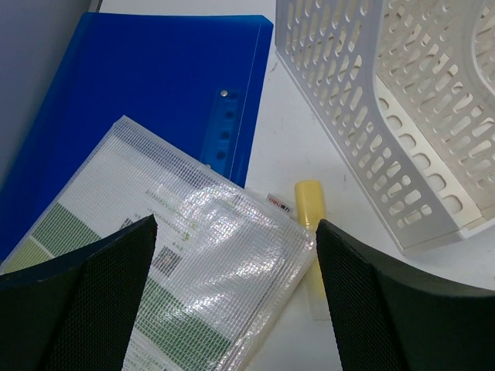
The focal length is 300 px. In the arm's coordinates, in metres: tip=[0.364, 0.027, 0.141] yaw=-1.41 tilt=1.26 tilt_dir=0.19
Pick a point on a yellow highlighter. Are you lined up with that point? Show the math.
Yellow highlighter: at (310, 200)
Spot straight below the gripper: (250, 258)
Gap right in the picture ≈ 0.052 m
Gap up in the picture ≈ 0.050 m
Picture right, in the arm's axes = (cos(yaw), sin(yaw)) = (cos(-1.41), sin(-1.41)) = (0.160, -0.987)
Picture up, in the arm's axes = (-sin(yaw), cos(yaw)) = (0.987, 0.160)
Move = gap right × picture right + gap up × picture up = 0.052 × (0.160, -0.987) + 0.050 × (0.987, 0.160) = (0.058, -0.043) m
New position = tip + move = (0.364, 0.027) + (0.058, -0.043) = (0.422, -0.016) m
Distance to move = √(0.058² + (-0.043)²) = 0.072 m
Lined up (within 0.02 m)? 0.072 ≥ 0.02, so no
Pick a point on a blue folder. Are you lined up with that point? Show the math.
Blue folder: at (184, 75)
Spot straight below the gripper: (250, 258)
Gap right in the picture ≈ -0.075 m
Gap up in the picture ≈ 0.198 m
Picture right, in the arm's axes = (cos(yaw), sin(yaw)) = (cos(-1.41), sin(-1.41)) = (0.160, -0.987)
Picture up, in the arm's axes = (-sin(yaw), cos(yaw)) = (0.987, 0.160)
Move = gap right × picture right + gap up × picture up = -0.075 × (0.160, -0.987) + 0.198 × (0.987, 0.160) = (0.183, 0.106) m
New position = tip + move = (0.364, 0.027) + (0.183, 0.106) = (0.547, 0.133) m
Distance to move = √(0.183² + 0.106²) = 0.211 m
Lined up (within 0.02 m)? 0.211 ≥ 0.02, so no
